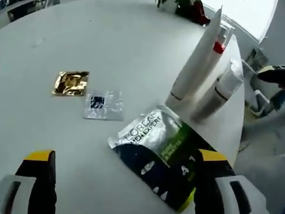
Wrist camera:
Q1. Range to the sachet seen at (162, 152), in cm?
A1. 18.1 centimeters, roughly.

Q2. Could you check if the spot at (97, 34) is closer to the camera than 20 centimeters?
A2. Nope.

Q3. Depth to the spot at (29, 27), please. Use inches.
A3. I'd estimate 12.2 inches.

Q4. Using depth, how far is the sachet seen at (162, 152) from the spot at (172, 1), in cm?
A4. approx 92.0 centimeters

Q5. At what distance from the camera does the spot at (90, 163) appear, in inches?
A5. It's 5.9 inches away.

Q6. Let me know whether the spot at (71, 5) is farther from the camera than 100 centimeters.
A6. Nope.

